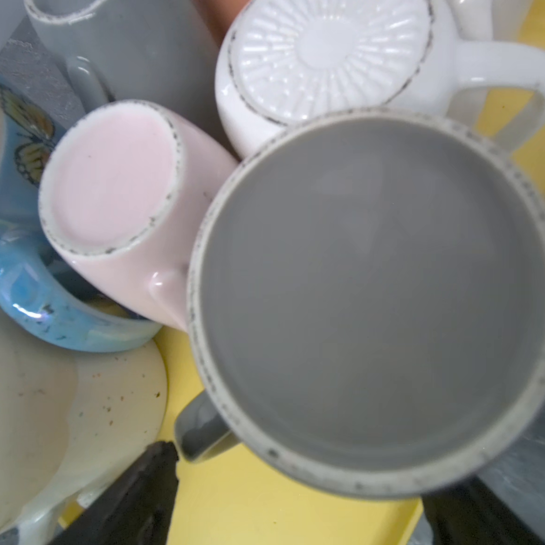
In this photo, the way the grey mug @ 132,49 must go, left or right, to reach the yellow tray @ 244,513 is right.
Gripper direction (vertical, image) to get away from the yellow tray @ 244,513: up.
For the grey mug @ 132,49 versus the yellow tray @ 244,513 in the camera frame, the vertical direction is up.
